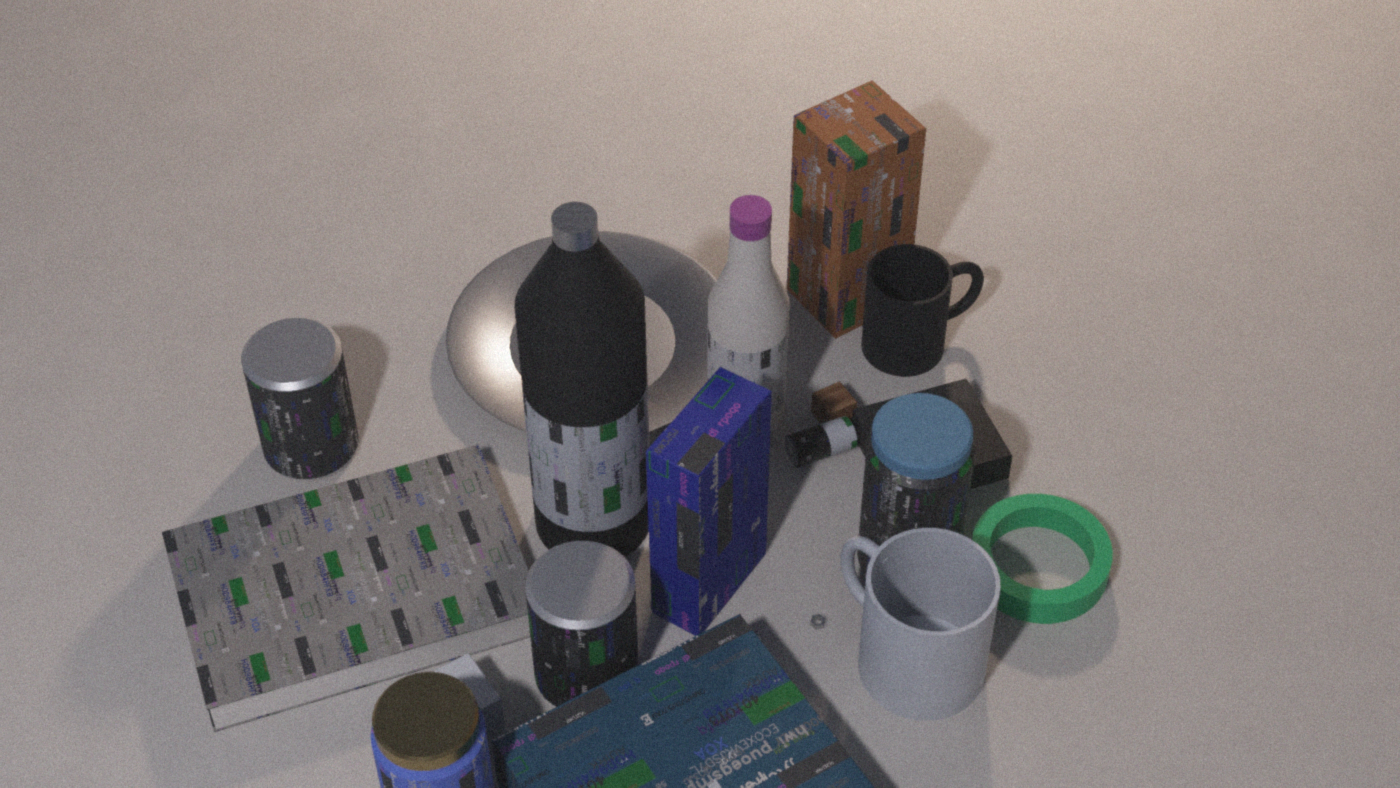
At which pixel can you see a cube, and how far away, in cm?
[832, 403], 162.5 cm

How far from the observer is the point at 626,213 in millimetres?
1805

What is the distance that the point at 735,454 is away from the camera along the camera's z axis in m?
1.414

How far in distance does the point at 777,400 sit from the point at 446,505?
26.2 centimetres

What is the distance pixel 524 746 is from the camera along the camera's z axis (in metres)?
1.382

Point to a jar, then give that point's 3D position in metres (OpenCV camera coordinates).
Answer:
(916, 469), at (0.147, 0.051, 1.424)

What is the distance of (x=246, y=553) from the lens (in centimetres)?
152.4

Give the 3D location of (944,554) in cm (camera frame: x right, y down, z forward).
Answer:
(17.0, 11.2, 145.9)

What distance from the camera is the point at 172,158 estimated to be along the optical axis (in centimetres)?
185.4

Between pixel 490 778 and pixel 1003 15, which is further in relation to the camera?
pixel 1003 15

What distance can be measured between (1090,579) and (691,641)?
29.9 centimetres

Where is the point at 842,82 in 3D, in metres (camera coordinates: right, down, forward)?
(0.131, -0.286, 1.922)

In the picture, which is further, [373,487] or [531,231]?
[531,231]

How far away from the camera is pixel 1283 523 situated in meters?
1.577

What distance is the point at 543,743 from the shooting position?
138.3cm

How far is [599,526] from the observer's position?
151.9 cm

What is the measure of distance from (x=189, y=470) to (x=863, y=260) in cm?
54.9

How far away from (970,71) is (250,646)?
870 millimetres
